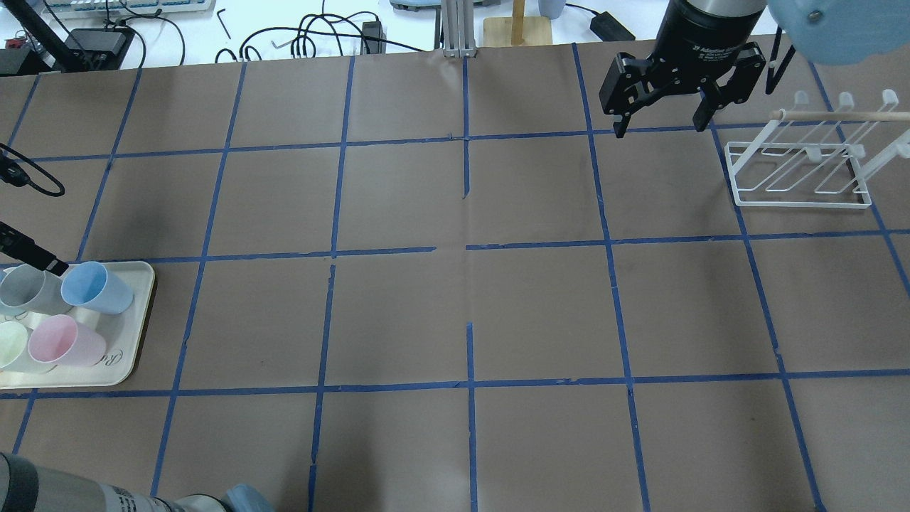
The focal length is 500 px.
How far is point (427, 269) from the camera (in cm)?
86.8
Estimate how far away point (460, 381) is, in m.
0.789
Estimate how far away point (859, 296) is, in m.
0.809
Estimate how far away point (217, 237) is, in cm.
91.8
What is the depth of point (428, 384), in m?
0.786
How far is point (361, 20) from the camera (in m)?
1.230
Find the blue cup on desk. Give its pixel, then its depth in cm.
(550, 9), 117.9 cm
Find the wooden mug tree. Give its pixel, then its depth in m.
(517, 29), 1.144 m
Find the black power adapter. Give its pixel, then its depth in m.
(604, 25), 1.162 m
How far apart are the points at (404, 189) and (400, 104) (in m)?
0.208
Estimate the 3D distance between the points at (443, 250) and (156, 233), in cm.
54.7
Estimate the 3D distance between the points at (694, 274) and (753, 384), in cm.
19.0
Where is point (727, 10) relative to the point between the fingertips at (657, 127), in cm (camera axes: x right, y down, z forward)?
-1.7, -4.7, -17.9
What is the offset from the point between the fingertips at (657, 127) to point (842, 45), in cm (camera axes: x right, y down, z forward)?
-1.6, 3.0, -29.3
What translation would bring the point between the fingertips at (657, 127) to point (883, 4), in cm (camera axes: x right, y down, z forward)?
-1.2, 1.8, -31.6
